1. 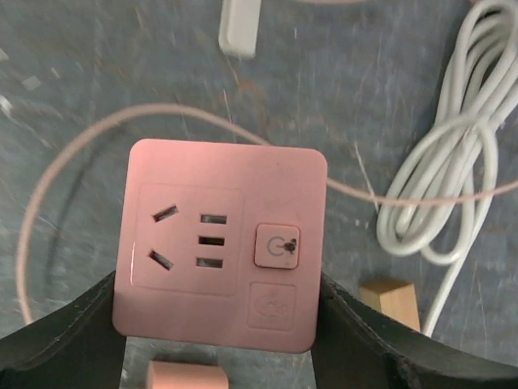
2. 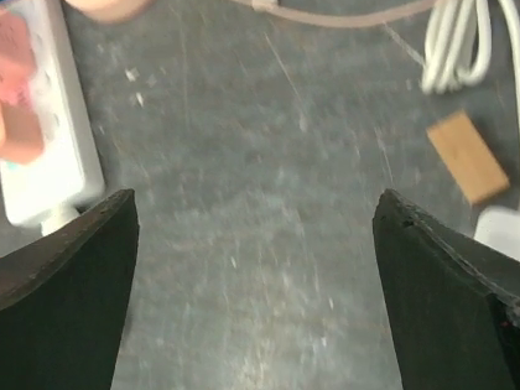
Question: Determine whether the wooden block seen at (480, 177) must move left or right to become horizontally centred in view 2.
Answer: left

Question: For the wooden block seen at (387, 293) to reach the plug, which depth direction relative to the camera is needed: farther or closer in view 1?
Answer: closer

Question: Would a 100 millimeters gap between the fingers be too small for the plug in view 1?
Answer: No

